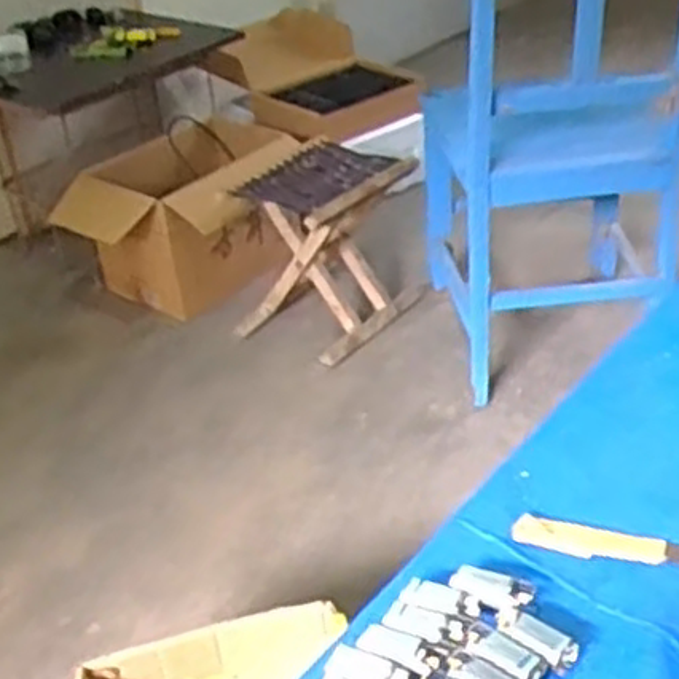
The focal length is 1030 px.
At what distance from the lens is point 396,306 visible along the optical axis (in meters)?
2.045

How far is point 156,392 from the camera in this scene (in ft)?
6.349

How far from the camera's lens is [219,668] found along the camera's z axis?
1207 millimetres

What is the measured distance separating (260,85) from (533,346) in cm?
96.0

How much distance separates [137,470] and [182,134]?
28.65 inches

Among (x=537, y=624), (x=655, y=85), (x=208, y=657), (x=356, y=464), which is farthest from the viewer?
(x=356, y=464)

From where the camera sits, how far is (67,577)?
5.105 feet

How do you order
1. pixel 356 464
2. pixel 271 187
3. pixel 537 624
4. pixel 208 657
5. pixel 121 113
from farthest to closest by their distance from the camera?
pixel 121 113, pixel 271 187, pixel 356 464, pixel 208 657, pixel 537 624

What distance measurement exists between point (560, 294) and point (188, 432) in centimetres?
69.1

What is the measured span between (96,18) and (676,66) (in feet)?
4.495

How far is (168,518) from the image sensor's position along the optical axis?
1664mm

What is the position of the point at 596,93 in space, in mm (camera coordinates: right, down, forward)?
(383, -367, 1513)

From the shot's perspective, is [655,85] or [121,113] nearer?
[655,85]

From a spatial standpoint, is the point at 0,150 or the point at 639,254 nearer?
the point at 639,254

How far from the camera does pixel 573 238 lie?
89.68 inches

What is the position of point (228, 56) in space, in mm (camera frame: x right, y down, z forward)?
(-242, -622, 2283)

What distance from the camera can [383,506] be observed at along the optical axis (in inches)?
65.17

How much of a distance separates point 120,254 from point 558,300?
33.39 inches

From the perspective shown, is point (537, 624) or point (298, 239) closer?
point (537, 624)

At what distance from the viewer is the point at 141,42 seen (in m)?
2.162

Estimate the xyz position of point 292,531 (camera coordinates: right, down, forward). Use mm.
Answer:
(-72, 296, 1587)

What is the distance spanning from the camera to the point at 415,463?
5.644 feet

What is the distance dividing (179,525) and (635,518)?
1110 millimetres
